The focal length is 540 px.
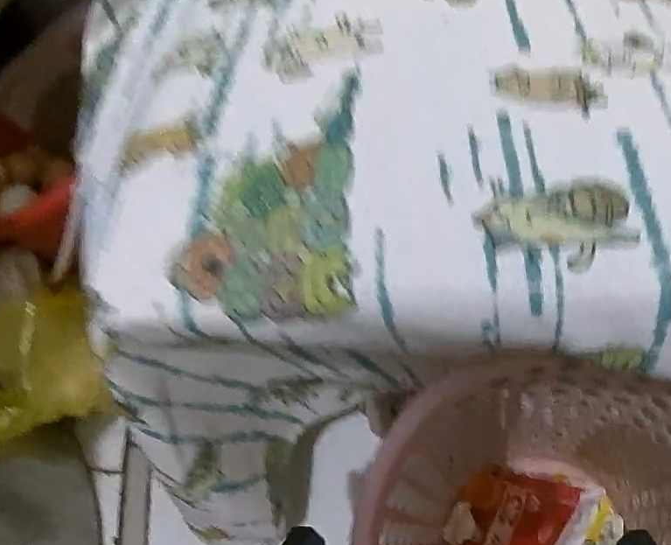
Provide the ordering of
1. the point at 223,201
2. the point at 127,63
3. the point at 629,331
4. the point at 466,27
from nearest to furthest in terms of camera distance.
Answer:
the point at 629,331 < the point at 223,201 < the point at 466,27 < the point at 127,63

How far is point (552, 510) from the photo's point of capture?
14.28 inches

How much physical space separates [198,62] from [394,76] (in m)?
0.098

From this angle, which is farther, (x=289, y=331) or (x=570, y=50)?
(x=570, y=50)

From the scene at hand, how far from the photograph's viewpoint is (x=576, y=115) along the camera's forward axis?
18.6 centimetres

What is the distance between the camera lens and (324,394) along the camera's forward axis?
1.121ft

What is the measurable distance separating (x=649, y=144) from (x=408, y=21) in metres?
0.121

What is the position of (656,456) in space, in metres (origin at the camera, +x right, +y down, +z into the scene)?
(0.229, 0.127, 0.319)

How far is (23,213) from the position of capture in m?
0.356

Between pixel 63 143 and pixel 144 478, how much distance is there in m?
0.332

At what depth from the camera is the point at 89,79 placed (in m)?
0.280

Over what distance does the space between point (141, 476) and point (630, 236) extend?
0.482 meters

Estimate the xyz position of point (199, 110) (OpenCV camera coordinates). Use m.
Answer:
(-0.061, -0.071, 0.222)

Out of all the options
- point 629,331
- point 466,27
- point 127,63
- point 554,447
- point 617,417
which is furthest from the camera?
point 554,447

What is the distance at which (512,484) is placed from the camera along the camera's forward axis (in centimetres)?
39.9

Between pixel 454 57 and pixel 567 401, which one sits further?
pixel 567 401

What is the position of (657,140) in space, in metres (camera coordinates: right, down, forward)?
(0.117, -0.057, 0.176)

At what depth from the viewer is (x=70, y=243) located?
1.255ft

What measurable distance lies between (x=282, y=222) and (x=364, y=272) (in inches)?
1.41

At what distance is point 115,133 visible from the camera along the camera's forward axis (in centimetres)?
23.3

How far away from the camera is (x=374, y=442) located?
0.468m

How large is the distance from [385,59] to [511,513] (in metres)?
0.353

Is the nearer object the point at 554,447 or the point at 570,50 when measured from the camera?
the point at 570,50
